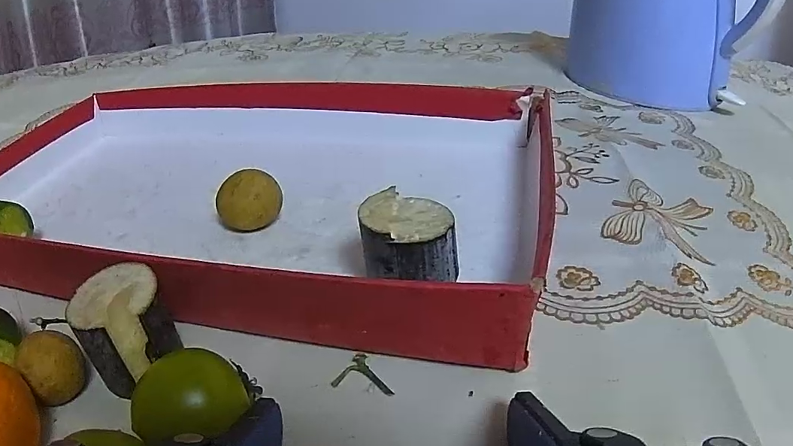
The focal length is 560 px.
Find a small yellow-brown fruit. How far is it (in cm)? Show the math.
Pixel: (248, 200)
Edge pixels: (249, 168), (249, 232)
Apparent size = 232 − 168 = 64 px
Physical size ≈ 3.0 cm
Distance = focal length × physical size / apparent size = 560 × 3.0 / 64 = 26.2 cm
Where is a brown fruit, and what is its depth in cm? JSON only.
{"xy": [50, 367], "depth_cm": 16.2}
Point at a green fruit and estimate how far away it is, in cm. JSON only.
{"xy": [189, 395], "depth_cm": 14.1}
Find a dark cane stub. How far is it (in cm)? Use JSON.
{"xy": [408, 239], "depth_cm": 19.3}
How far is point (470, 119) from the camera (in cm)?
32.5
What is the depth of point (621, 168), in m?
0.312
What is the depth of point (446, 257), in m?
0.202
